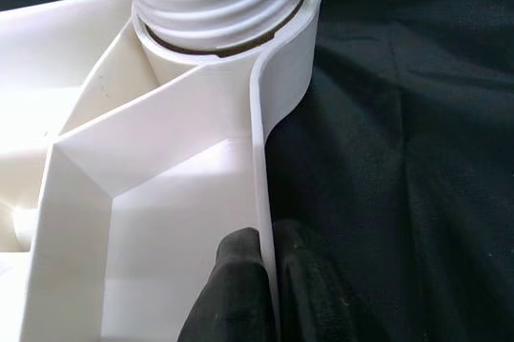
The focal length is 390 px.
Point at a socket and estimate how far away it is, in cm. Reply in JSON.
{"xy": [219, 23], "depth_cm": 9.9}
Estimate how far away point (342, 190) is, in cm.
11.6
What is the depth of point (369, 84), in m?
0.129
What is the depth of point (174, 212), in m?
0.141
